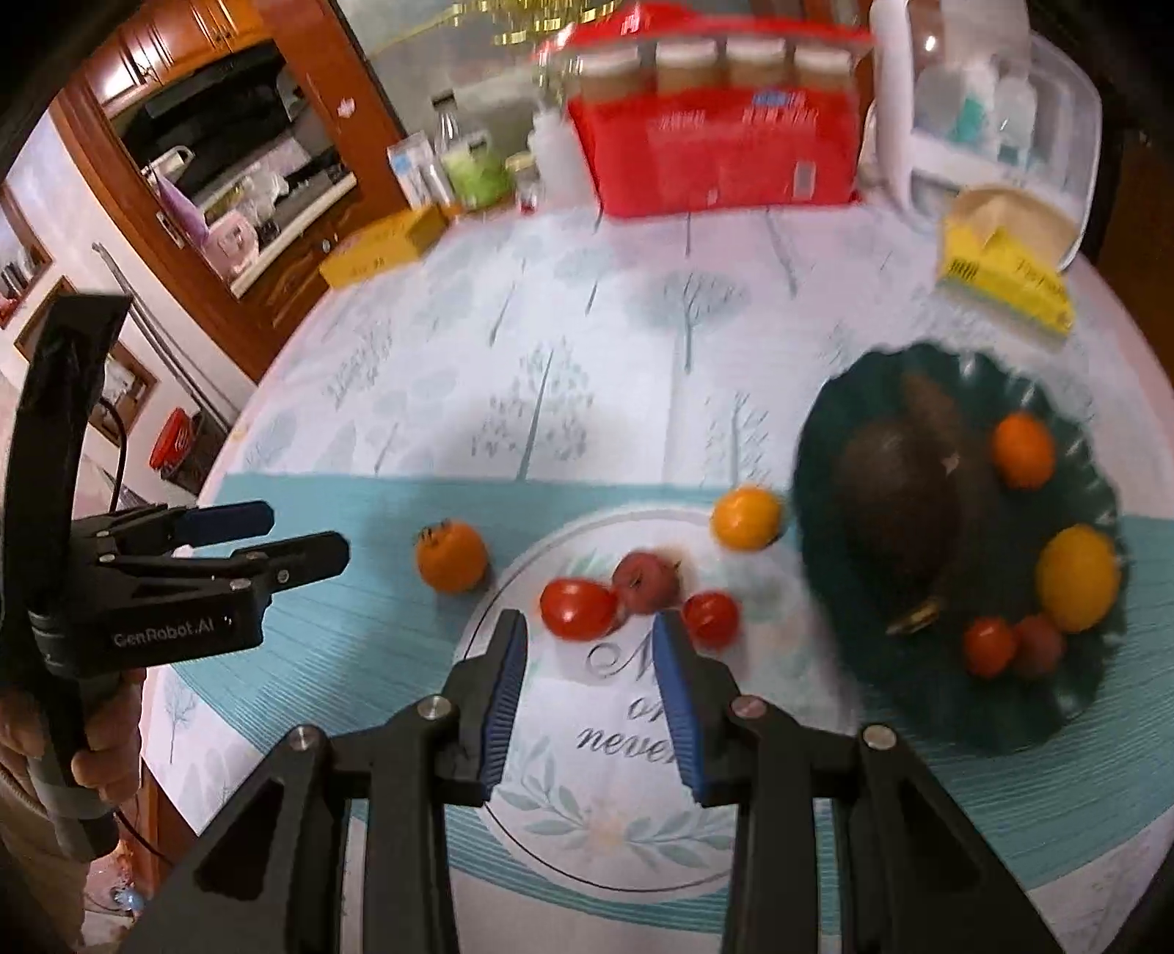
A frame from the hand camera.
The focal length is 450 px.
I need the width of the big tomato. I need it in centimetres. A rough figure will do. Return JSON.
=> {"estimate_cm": 4}
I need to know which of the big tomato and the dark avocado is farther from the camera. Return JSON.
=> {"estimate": "big tomato"}
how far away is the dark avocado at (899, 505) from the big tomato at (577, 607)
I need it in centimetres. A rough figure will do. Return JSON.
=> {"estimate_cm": 15}
